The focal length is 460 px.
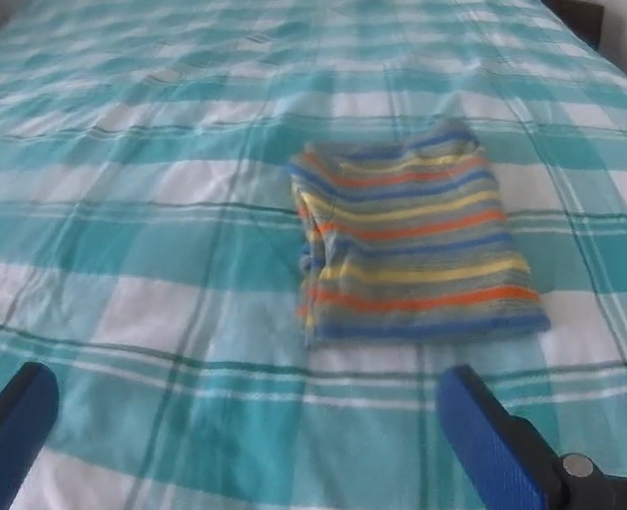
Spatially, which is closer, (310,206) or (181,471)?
(181,471)

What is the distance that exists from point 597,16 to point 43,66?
1.820 meters

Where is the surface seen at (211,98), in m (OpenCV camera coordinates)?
(-0.144, -0.229, 0.627)

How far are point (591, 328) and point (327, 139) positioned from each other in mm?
346

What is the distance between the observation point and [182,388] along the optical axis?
11.72 inches

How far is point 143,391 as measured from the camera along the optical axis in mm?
294

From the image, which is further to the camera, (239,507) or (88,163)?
(88,163)

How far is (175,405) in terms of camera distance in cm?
28.8

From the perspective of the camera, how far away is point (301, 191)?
40.9cm

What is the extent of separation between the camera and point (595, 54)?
2.637 feet

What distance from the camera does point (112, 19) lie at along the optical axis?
1090mm

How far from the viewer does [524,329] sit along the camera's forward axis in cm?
31.6

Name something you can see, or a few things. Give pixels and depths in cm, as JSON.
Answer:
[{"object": "teal-and-white checked bed cover", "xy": [132, 206], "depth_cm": 44.0}, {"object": "small striped garment", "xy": [413, 239], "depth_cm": 38.4}]

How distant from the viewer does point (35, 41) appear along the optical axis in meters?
1.084

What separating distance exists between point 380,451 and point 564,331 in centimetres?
17.2

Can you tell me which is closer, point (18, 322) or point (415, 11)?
point (18, 322)

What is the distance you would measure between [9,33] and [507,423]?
69.37 inches

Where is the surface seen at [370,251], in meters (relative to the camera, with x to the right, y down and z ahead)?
(0.047, -0.003, 0.372)
